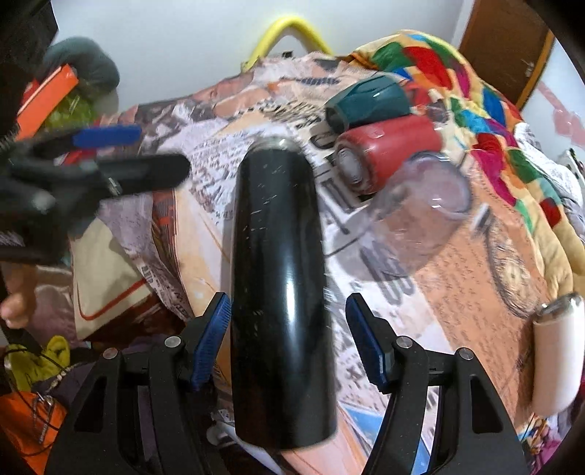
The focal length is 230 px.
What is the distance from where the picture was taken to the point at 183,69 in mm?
770

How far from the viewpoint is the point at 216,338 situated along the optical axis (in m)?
0.09

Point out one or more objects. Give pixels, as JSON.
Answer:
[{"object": "black flask", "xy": [278, 278]}]

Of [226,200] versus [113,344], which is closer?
[226,200]

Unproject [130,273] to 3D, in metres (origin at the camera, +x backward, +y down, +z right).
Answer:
(-0.405, 0.068, -0.338)

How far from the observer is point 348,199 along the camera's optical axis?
0.662 feet

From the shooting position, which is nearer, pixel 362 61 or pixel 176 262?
pixel 176 262

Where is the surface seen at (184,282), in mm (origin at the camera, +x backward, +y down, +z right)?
(-177, 35, -87)

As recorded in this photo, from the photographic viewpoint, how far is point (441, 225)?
10.9 cm

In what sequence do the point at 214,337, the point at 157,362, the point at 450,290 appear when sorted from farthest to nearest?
1. the point at 450,290
2. the point at 214,337
3. the point at 157,362

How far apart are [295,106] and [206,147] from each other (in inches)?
6.75

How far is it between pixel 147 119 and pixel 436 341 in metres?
0.63

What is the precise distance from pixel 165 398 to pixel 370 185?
0.19 meters

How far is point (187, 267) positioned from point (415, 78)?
2.038ft

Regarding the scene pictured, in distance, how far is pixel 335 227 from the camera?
7.48 inches

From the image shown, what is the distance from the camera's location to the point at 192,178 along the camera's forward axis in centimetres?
22.2

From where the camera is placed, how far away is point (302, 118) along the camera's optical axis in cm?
25.8

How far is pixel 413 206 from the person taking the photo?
11.6 centimetres
